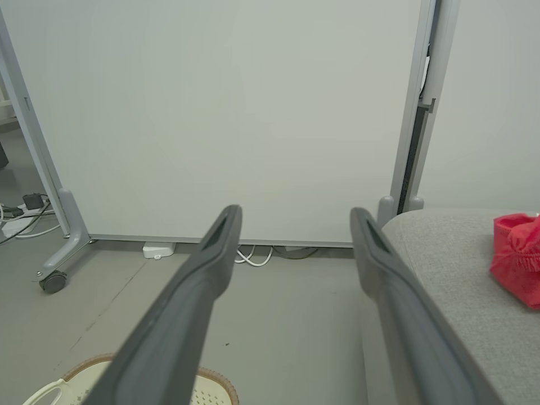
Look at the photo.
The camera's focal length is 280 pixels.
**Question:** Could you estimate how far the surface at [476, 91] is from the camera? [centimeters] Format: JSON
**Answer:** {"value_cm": 55.9}

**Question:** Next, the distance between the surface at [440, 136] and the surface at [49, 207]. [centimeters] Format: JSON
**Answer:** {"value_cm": 150.6}

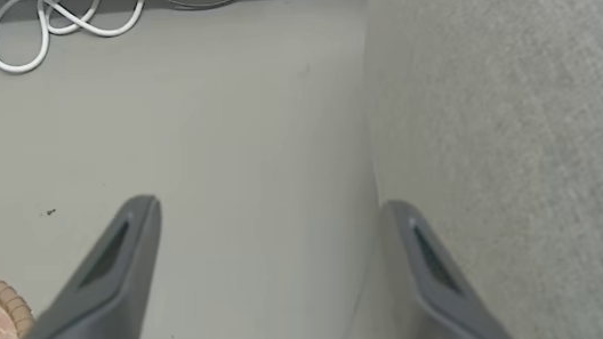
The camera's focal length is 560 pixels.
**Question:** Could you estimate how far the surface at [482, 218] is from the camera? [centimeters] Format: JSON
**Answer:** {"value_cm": 17.7}

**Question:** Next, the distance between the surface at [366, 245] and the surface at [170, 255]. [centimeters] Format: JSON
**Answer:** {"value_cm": 17.0}

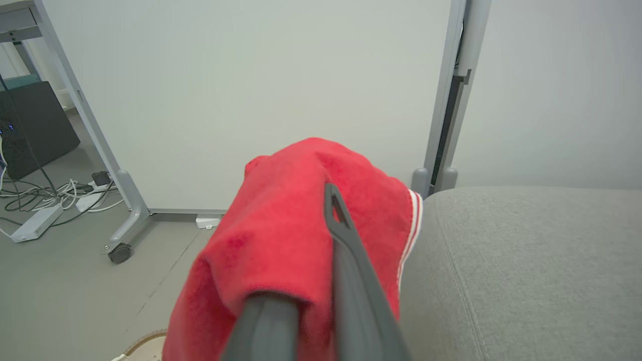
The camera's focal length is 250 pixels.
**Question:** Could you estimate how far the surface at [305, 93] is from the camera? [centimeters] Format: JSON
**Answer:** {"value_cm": 60.3}

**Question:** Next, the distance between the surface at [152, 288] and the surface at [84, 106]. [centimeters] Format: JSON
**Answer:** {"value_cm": 56.2}

